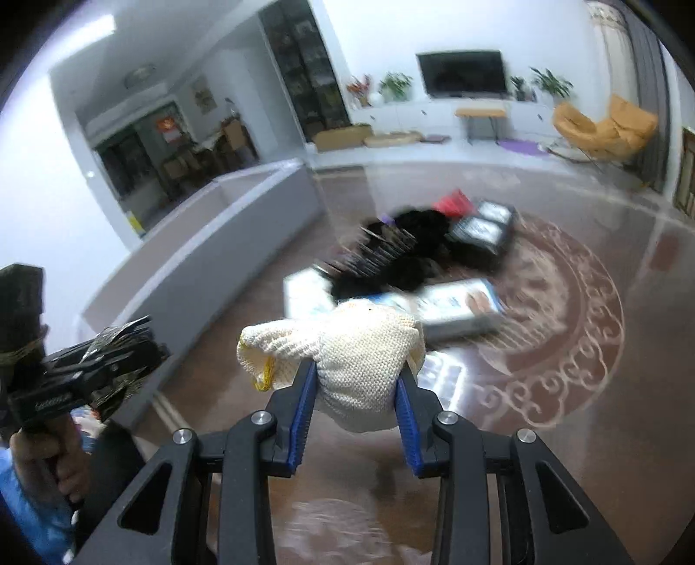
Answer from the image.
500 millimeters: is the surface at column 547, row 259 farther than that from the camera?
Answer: No.
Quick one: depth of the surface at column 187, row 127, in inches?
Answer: 128.5 inches.
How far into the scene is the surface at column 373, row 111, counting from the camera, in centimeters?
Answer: 242.9 centimeters.
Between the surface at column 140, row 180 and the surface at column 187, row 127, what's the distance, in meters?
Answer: 1.216 meters.
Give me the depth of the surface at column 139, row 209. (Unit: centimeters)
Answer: 320.5 centimeters.
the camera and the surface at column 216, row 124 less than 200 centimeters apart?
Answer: No.
